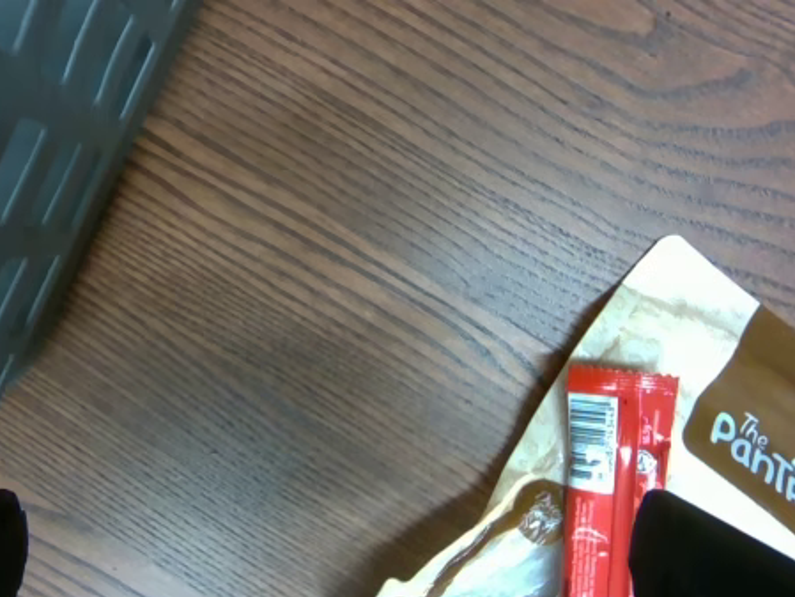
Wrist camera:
Operator: From the camera's view, the space between the red stick pack seen at (622, 401) and the packet seen at (774, 461) lies on which side of the red stick pack seen at (622, 401), left or right?
(A) right
(B) left
Robot: (A)
Operator: Suppose the packet seen at (774, 461) is pushed on its right side, camera view. Does it slide toward the red stick pack seen at (622, 401)?
(A) no
(B) yes
Robot: (B)
